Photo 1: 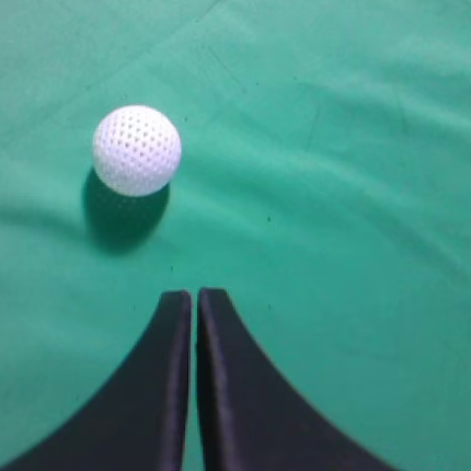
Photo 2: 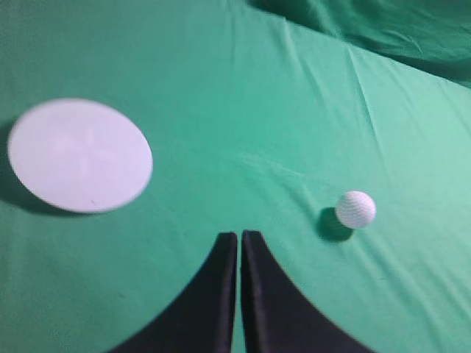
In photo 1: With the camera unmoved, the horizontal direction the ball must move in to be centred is right.
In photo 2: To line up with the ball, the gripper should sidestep right.
